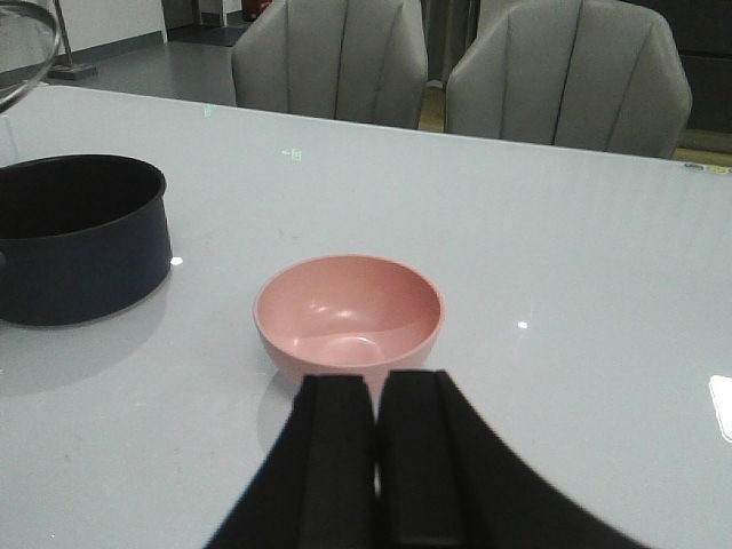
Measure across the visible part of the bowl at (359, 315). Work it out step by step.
True span ≈ 13.2 cm
Opposite edges: (254, 306), (436, 335)
Span in pixels = sqrt((436 - 254)^2 + (335 - 306)^2) = 184 px
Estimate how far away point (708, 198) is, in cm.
71.2
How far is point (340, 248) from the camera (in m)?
0.58
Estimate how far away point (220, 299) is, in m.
0.50
